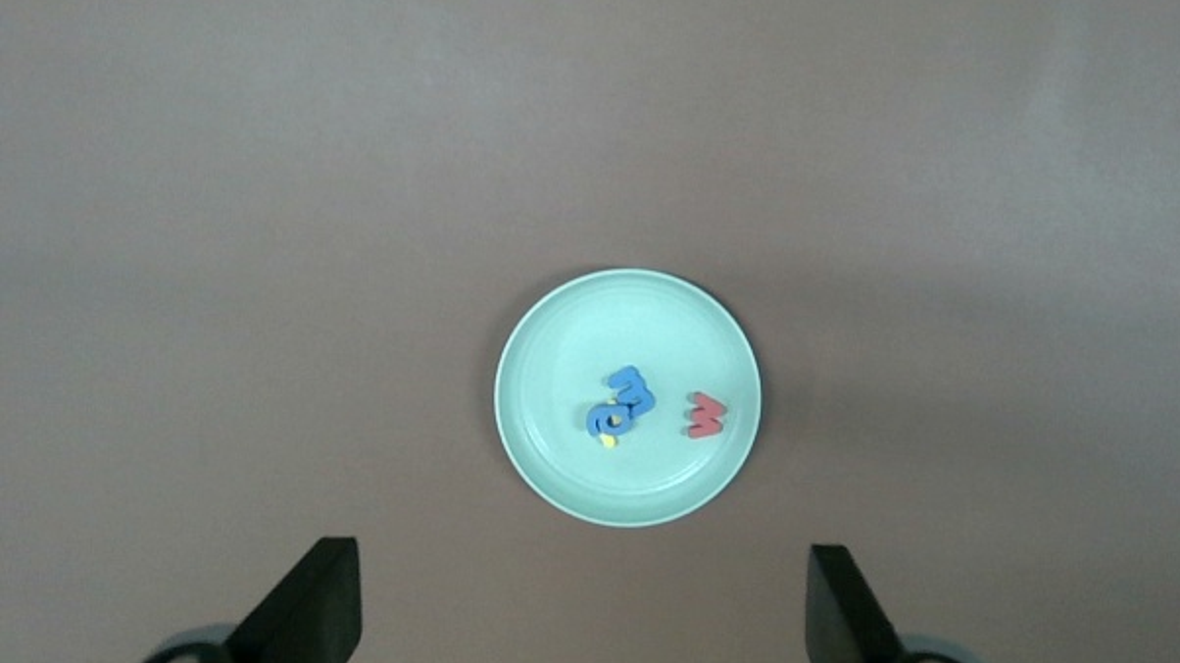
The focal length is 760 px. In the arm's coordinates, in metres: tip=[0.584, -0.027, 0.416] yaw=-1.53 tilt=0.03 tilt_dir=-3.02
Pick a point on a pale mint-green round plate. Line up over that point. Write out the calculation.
Pale mint-green round plate: pixel (616, 320)
Going straight down, the gripper lands at: (619, 310)
Gap right in the image ~ -0.002 m
Gap up in the image ~ -0.007 m
Image right, in the arm's axes = (cos(yaw), sin(yaw)) = (cos(-1.53), sin(-1.53)) = (0.041, -0.999)
Image up, in the arm's axes = (-sin(yaw), cos(yaw)) = (0.999, 0.041)
Move = gap right * image right + gap up * image up = -0.002 * (0.041, -0.999) + (-0.007) * (0.999, 0.041) = (-0.007, 0.002) m
Goal = tip + move = (0.584, -0.027) + (-0.007, 0.002) = (0.577, -0.025) m
Distance to move = sqrt((-0.007)**2 + 0.002**2) = 0.007 m
Lined up already (within 0.02 m)? 0.007 < 0.02, so yes
